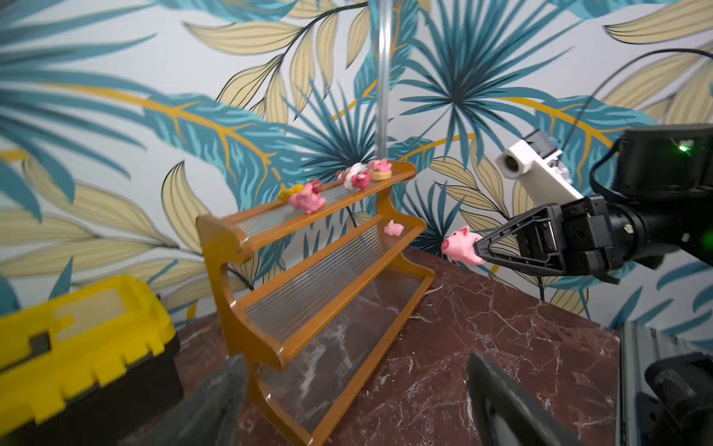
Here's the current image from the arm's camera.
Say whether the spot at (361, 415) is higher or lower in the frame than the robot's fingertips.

lower

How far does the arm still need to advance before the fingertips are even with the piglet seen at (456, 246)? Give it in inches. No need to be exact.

6 in

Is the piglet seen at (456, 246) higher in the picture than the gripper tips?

yes

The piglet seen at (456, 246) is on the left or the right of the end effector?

right

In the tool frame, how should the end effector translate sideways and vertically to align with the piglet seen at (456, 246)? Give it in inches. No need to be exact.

right 4 in; down 2 in

